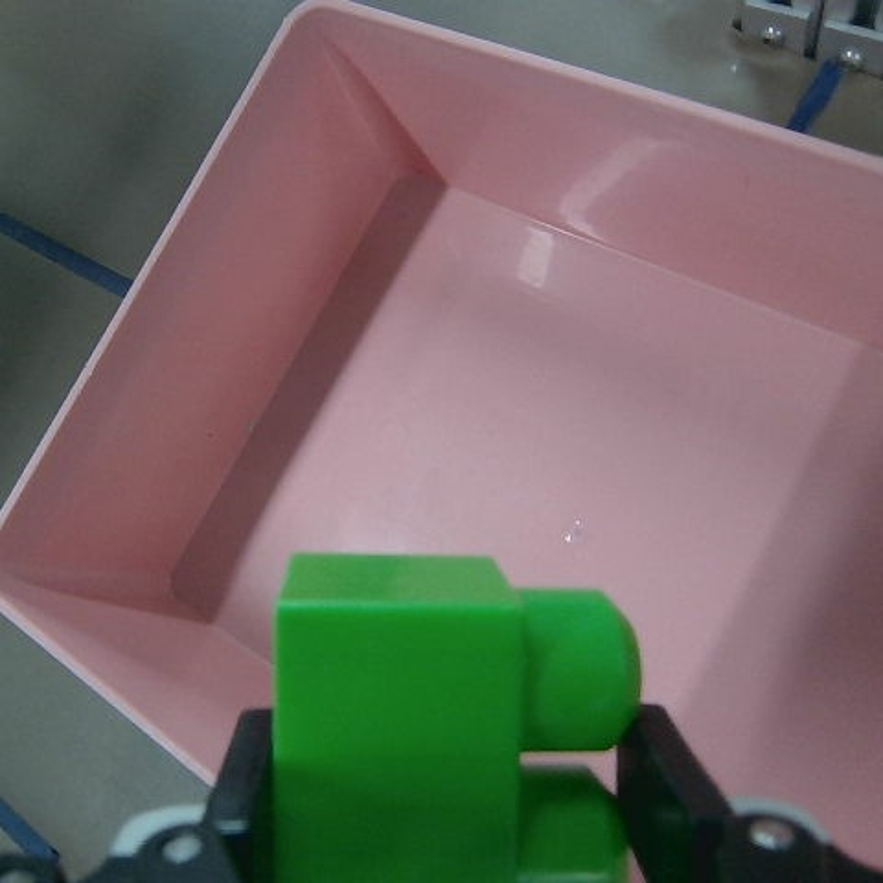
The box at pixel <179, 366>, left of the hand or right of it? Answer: left
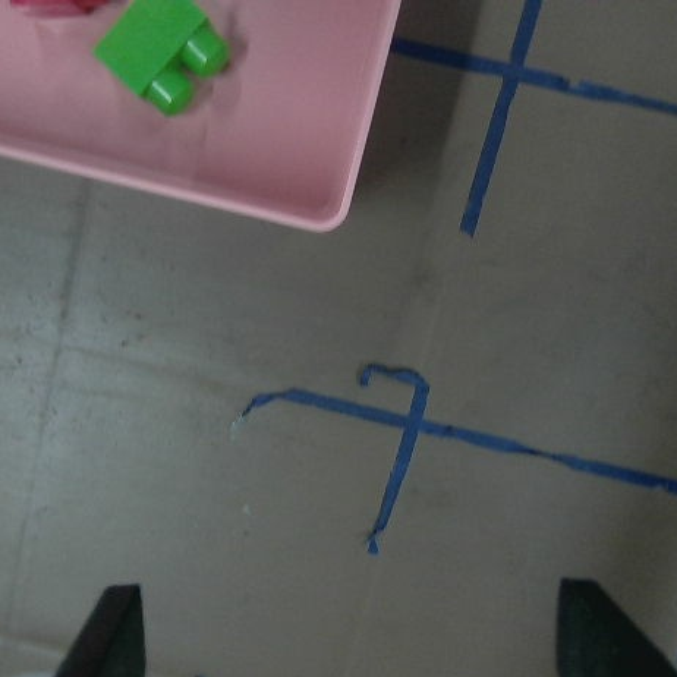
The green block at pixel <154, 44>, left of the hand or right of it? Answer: left
